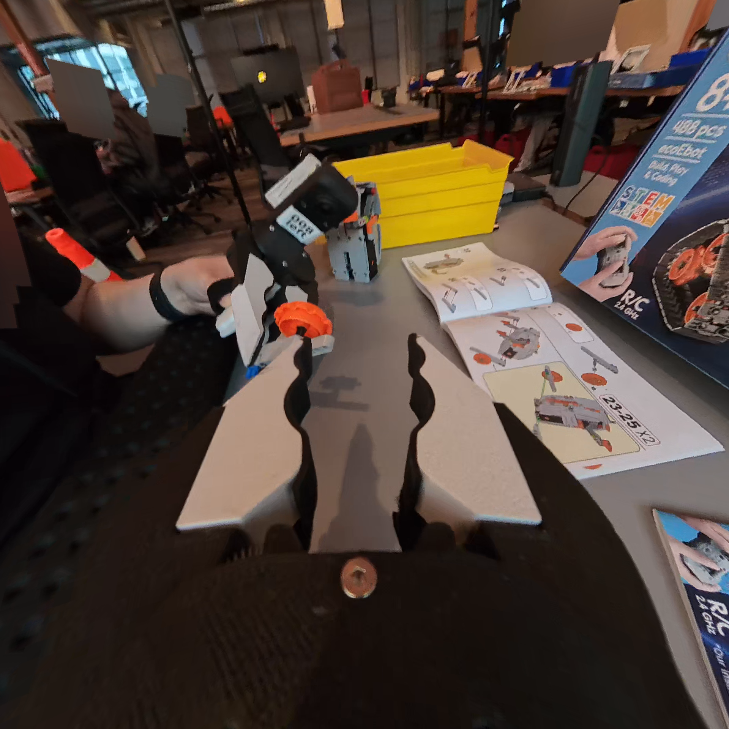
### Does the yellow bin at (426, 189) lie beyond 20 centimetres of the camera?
Yes.

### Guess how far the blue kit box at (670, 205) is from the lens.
24.2 centimetres.

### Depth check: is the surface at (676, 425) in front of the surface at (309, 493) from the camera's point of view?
No.

